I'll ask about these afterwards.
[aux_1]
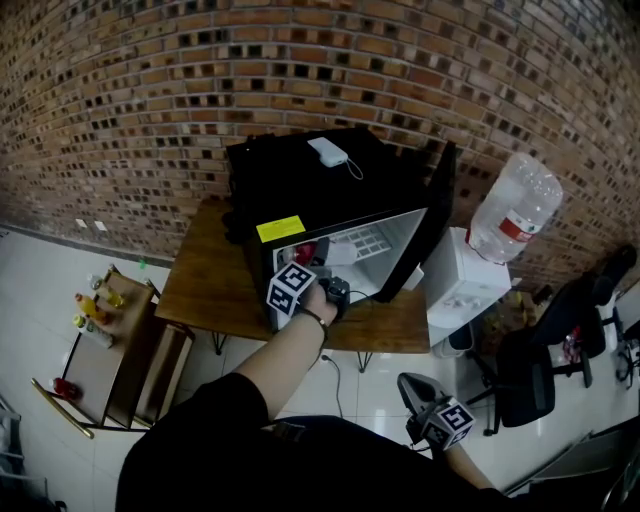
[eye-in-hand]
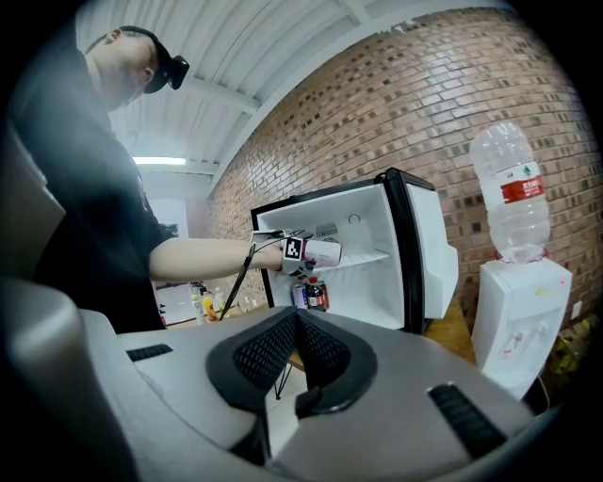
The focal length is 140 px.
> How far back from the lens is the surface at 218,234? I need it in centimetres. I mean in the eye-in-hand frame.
251 centimetres
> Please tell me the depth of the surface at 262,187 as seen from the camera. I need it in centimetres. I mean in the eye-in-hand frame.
140 centimetres
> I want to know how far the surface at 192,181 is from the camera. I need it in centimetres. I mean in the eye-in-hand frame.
244 centimetres
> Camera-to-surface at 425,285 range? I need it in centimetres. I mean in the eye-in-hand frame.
29 centimetres
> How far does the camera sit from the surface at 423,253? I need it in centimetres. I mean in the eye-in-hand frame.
29 centimetres
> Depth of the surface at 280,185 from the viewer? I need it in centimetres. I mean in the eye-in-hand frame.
122 centimetres
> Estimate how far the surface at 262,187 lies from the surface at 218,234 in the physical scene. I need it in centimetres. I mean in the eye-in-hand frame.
169 centimetres
